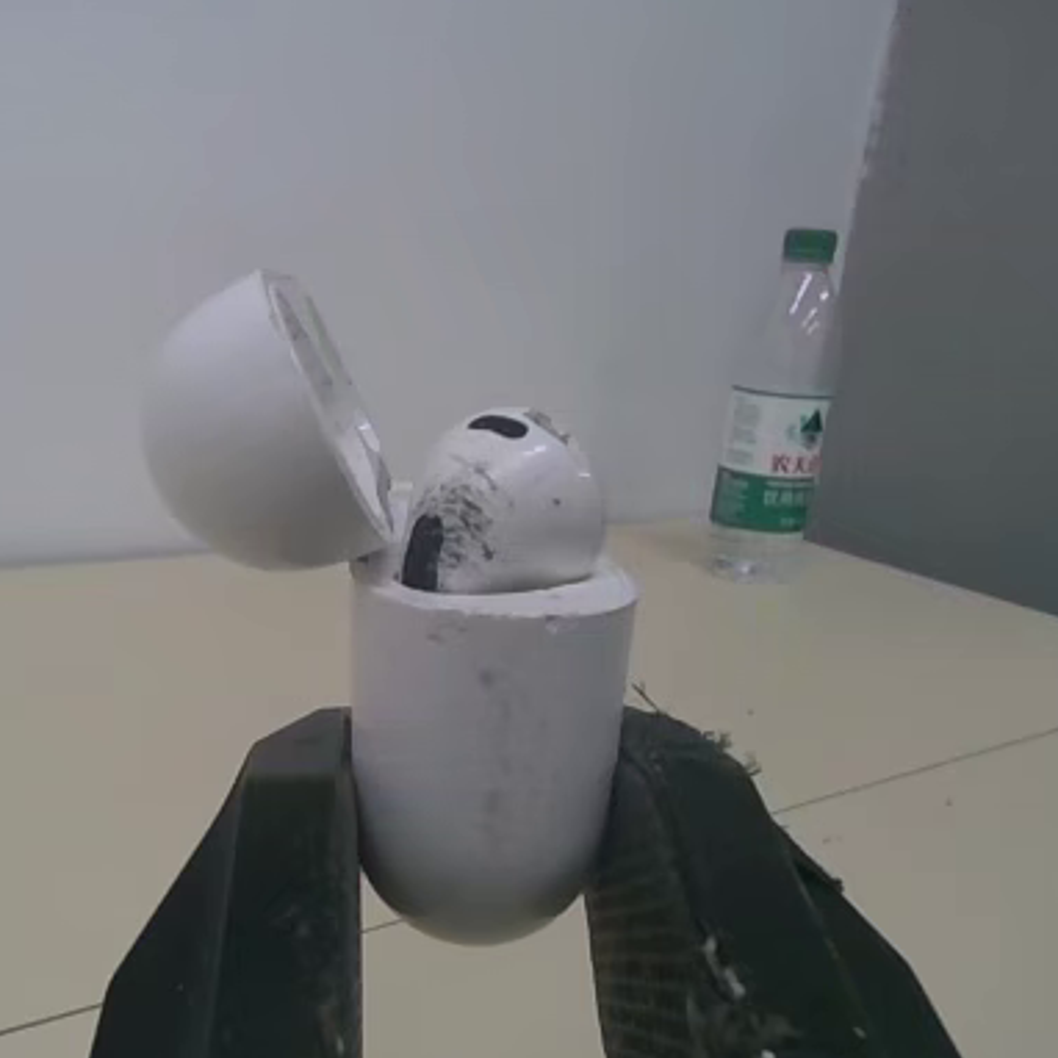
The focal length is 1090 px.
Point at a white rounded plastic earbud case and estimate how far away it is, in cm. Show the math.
Position in the image: (494, 638)
Endpoints: (262, 271), (586, 871)
Size in the image = sqrt((586 - 262)**2 + (871 - 271)**2) = 682 px
Real size ~ 4.8 cm
Depth = focal length * real size / size in the image = 1090 * 4.8 / 682 = 7.7 cm
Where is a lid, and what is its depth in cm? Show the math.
Position in the image: (264, 463)
Endpoints: (196, 307), (312, 565)
Size in the image = sqrt((312 - 196)**2 + (565 - 307)**2) = 283 px
Real size ~ 1.9 cm
Depth = focal length * real size / size in the image = 1090 * 1.9 / 283 = 7.3 cm
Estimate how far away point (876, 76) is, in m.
0.844
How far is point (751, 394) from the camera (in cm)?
69.4
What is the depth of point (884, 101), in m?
0.846
